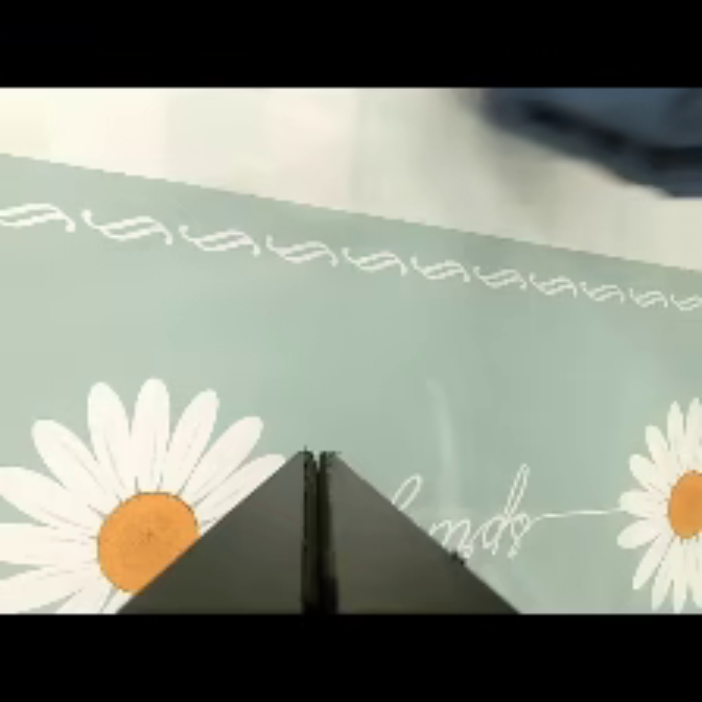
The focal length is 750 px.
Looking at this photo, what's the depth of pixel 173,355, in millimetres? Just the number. 281
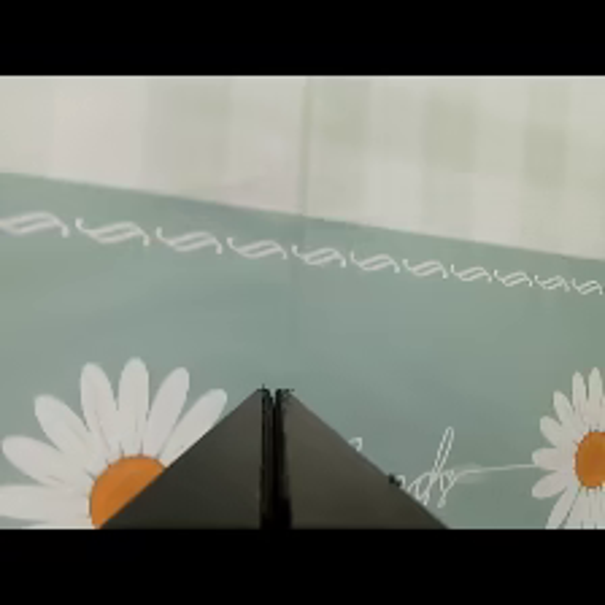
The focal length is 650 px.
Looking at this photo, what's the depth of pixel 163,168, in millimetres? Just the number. 293
